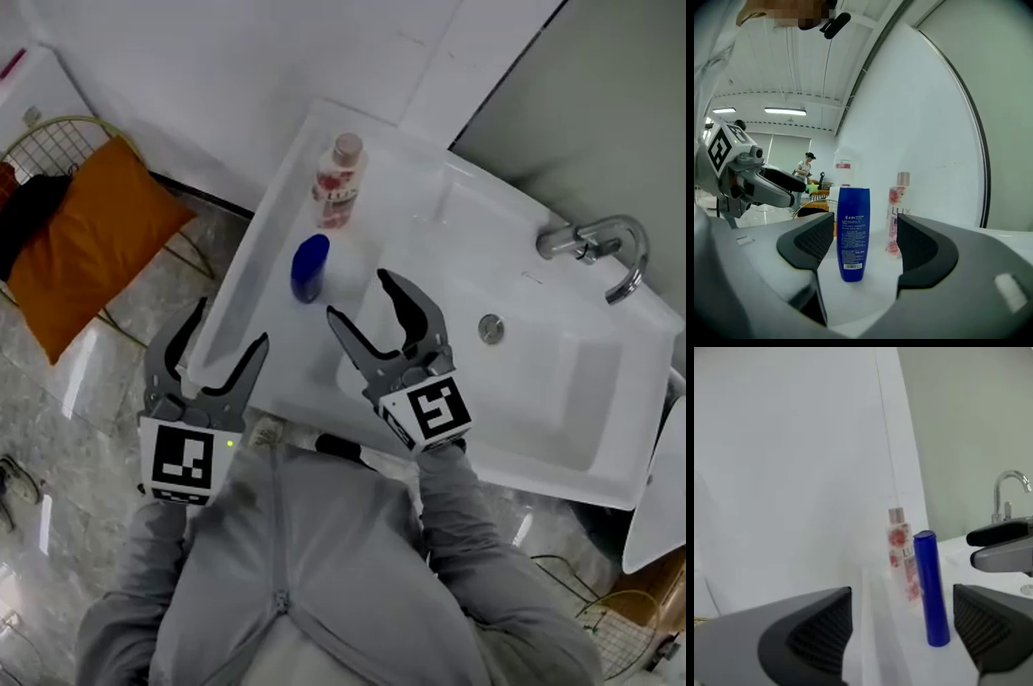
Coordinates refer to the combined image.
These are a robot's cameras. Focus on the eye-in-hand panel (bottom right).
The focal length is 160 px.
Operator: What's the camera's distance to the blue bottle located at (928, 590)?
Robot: Its depth is about 17.2 cm.
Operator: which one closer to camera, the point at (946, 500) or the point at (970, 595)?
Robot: the point at (970, 595)
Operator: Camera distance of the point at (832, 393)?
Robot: Somewhere near 49.2 cm.
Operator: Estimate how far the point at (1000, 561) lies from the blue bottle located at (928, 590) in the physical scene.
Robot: Roughly 9.3 cm.
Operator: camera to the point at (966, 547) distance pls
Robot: Its depth is about 47.8 cm.
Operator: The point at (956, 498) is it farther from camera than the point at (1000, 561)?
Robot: Yes.
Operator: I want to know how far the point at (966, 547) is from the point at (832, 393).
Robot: They're about 76.2 cm apart.
